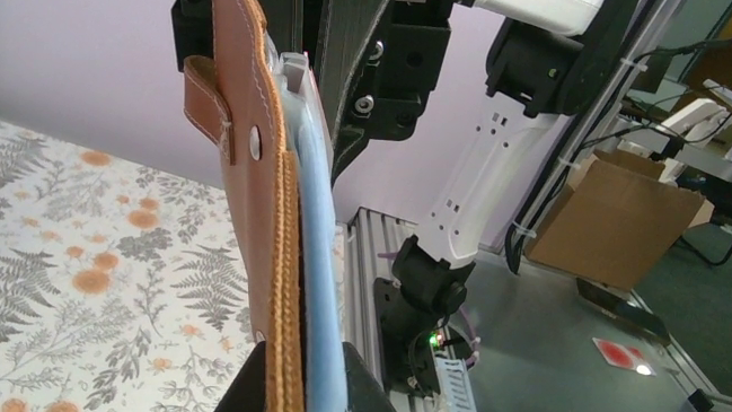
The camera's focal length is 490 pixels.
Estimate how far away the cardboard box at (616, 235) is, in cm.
90.0
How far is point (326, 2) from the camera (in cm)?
14.9
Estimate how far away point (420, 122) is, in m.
0.844
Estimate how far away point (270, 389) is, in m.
0.067
